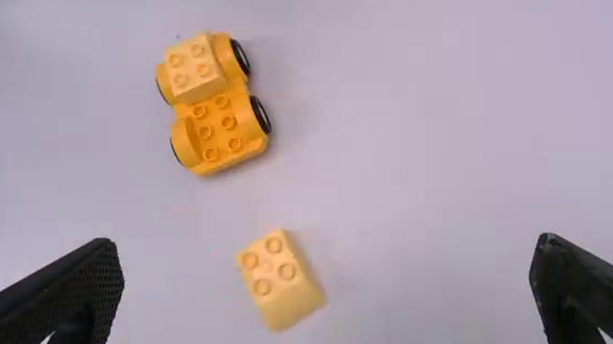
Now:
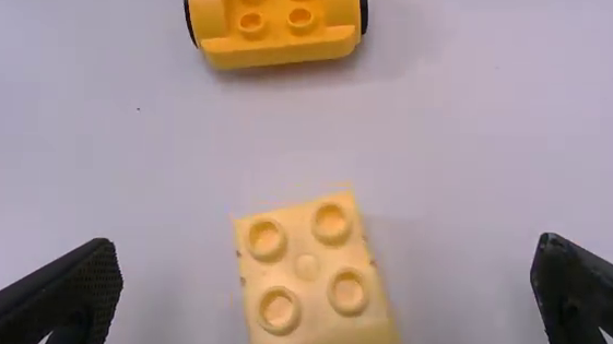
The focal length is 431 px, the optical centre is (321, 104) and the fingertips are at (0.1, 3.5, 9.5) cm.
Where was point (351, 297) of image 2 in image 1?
[288, 272]
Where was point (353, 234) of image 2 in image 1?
[283, 247]
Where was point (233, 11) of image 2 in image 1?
[199, 148]
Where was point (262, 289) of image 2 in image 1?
[253, 281]
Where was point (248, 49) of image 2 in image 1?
[214, 166]
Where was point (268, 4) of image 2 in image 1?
[215, 138]
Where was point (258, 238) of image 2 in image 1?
[246, 260]
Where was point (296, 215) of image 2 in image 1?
[259, 246]
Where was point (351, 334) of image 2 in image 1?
[291, 286]
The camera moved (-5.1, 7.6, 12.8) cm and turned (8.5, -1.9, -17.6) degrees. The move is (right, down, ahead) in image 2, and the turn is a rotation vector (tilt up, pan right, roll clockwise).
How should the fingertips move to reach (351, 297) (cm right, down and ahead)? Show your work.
In image 1: (288, 272)
Lens distortion: small
Corrected for the turn = (288, 272) rotated by (-8.5, 1.9, 17.6) degrees = (238, 331)
Parallax in x = 238 − 351 = -113 px
Pixels from centre = 238 − 321 = -83 px
Depth = (focal length × move right − pixels from centre × move ahead) / parallax = (431 × (-5.1) − (-83) × 12.8) / (-113) = (-2198.1 − (-1062.4)) / (-113) = -1135.7 / (-113) = 10.1 cm
Right of the camera = (x − centre x) × depth / focal length = (351 − 321) × 10.1 / 431 = 0.7 cm
Down from the camera = (y − centre y) × depth / focal length = (297 − 104) × 10.1 / 431 = 4.5 cm
Offset = (right, down, depth) − fingertips = (0.7, 4.5, 10.1) − (0.1, 3.5, 9.5) = (0.6, 1.0, 0.6) cm
Between the fingers? maybe
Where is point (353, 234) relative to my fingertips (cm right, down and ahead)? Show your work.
In image 1: (283, 247)
Lens distortion: small
Corrected for the turn = (283, 247) rotated by (-8.5, 1.9, 17.6) degrees = (241, 303)
Parallax in x = 241 − 353 = -112 px
Pixels from centre = 241 − 321 = -80 px
Depth = (focal length × move right − pixels from centre × move ahead) / parallax = (431 × (-5.1) − (-80) × 12.8) / (-112) = (-2198.1 − (-1024)) / (-112) = -1174.1 / (-112) = 10.5 cm
Right of the camera = (x − centre x) × depth / focal length = (353 − 321) × 10.5 / 431 = 0.8 cm
Down from the camera = (y − centre y) × depth / focal length = (234 − 104) × 10.5 / 431 = 3.2 cm
Offset = (right, down, depth) − fingertips = (0.8, 3.2, 10.5) − (0.1, 3.5, 9.5) = (0.7, -0.3, 1.0) cm
Between the fingers? maybe
